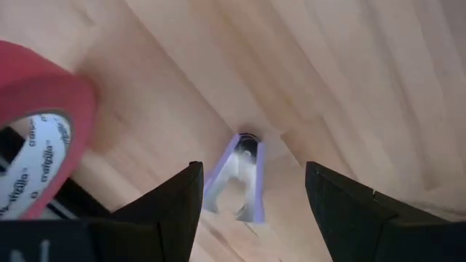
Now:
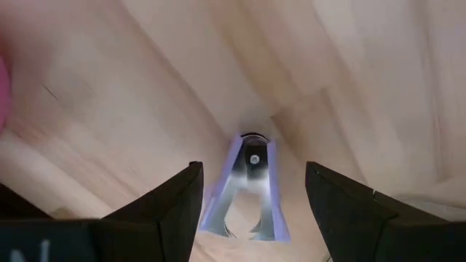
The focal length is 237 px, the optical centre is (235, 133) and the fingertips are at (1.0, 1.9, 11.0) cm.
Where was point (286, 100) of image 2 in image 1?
[290, 121]
